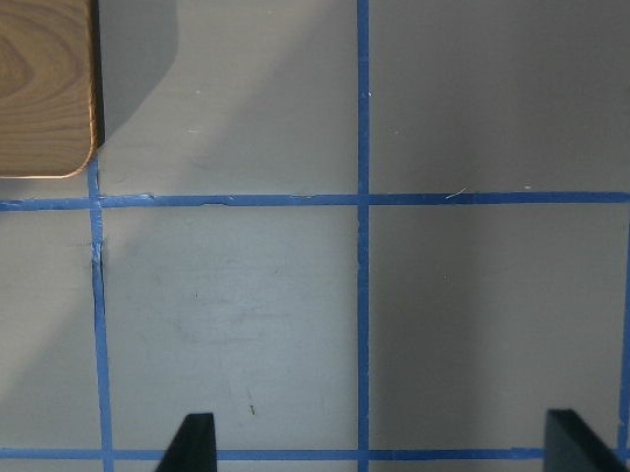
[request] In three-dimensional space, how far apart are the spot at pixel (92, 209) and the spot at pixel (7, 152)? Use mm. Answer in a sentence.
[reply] The distance separating the spot at pixel (92, 209) and the spot at pixel (7, 152) is roughly 88 mm.
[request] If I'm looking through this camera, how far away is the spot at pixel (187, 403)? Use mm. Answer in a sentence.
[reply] The estimated depth of the spot at pixel (187, 403) from the camera is 509 mm.
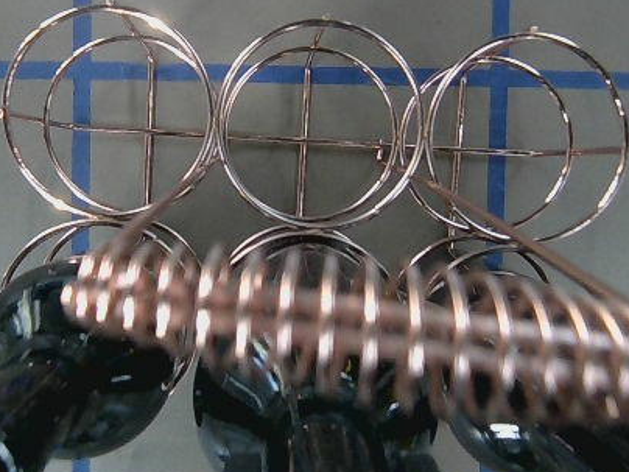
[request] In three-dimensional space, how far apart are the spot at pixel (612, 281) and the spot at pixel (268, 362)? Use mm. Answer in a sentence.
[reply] The distance separating the spot at pixel (612, 281) and the spot at pixel (268, 362) is roughly 297 mm.
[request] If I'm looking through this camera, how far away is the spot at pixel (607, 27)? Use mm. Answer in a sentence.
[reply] The estimated depth of the spot at pixel (607, 27) from the camera is 417 mm.
